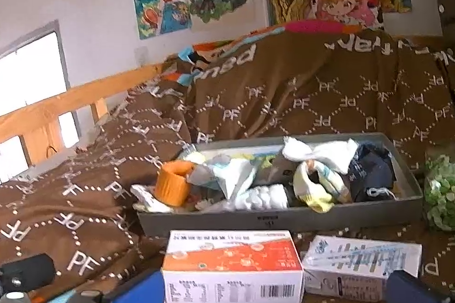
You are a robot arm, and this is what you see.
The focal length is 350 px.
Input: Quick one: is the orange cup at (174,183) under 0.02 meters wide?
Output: nope
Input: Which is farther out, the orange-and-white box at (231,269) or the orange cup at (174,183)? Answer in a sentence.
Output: The more distant is the orange cup.
